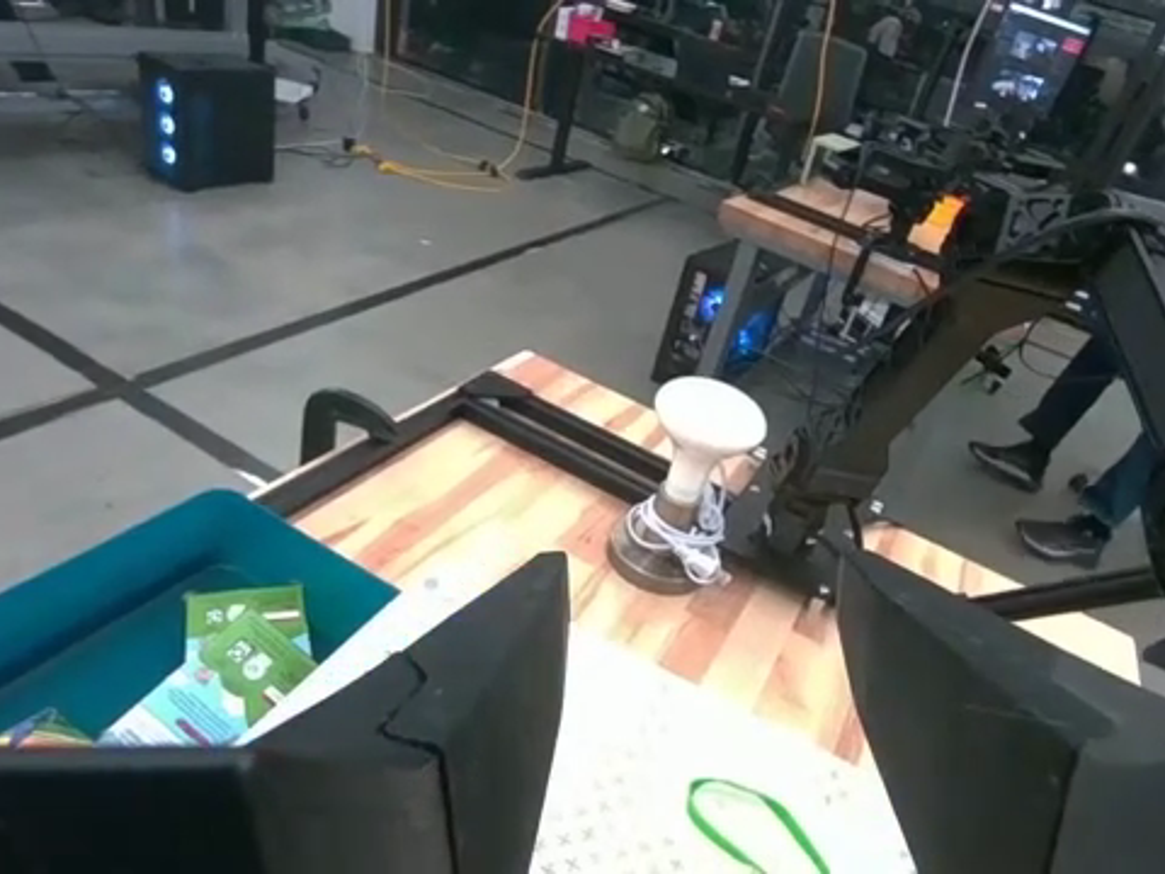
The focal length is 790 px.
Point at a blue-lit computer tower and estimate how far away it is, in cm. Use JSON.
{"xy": [207, 95], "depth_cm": 332.3}
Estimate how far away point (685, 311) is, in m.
2.690
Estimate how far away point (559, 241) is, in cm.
399.0
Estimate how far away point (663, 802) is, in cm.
36.9
